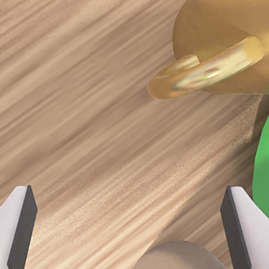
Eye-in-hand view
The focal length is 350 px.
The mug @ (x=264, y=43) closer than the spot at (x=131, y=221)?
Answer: Yes.
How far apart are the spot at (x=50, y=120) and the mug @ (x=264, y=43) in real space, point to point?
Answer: 11.9 centimeters.
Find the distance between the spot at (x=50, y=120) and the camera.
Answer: 19.9 centimeters.
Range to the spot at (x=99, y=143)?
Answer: 20.7 centimeters.
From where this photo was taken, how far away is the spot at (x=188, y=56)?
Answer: 18.8 centimeters.
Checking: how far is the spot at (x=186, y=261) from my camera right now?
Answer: 19.9 centimeters.
